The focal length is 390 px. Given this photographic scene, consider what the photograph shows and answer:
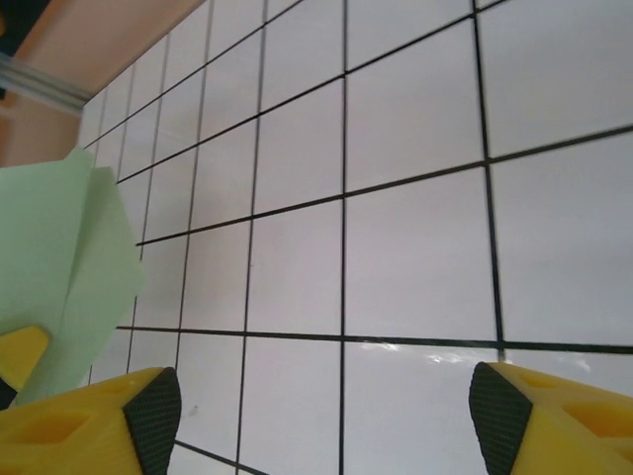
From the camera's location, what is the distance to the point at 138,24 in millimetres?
564

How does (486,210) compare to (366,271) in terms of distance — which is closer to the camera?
(486,210)

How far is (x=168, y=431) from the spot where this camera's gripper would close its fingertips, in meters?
0.037

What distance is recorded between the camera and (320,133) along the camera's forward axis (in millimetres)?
310

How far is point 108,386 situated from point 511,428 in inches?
3.18

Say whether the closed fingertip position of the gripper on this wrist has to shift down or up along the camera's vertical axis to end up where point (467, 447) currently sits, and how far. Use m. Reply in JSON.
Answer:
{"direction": "down", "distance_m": 0.072}

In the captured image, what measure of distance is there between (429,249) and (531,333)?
0.070 meters

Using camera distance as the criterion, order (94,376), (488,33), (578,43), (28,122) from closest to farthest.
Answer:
(578,43), (488,33), (94,376), (28,122)

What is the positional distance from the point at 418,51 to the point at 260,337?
0.787 ft

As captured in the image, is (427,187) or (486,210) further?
(427,187)

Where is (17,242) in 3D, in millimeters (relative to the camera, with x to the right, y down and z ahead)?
(-196, 1, 253)

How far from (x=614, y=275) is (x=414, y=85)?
0.536ft

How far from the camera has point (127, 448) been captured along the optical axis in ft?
0.232

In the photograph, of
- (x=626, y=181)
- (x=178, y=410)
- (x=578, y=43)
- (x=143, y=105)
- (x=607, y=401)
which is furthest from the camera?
(x=143, y=105)

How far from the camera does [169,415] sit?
8.9 cm

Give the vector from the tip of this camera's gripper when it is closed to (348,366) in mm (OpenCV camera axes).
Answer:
(19, 47, 162)

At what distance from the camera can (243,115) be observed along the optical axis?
0.383 metres

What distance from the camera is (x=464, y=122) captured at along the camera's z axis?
0.767 ft

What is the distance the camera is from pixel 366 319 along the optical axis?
25.2 centimetres

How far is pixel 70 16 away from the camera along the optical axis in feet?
1.834

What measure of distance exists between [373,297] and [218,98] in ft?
0.955

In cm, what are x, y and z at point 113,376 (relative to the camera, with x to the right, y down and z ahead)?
(-24.1, 16.0, 46.0)

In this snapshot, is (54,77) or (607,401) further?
(54,77)

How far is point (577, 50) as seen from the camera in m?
0.201

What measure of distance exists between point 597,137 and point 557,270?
68 millimetres

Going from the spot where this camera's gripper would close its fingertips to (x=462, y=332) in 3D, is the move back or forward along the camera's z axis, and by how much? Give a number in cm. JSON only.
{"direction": "forward", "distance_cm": 11.9}

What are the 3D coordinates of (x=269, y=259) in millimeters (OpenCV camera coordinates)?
(-38, 15, 321)
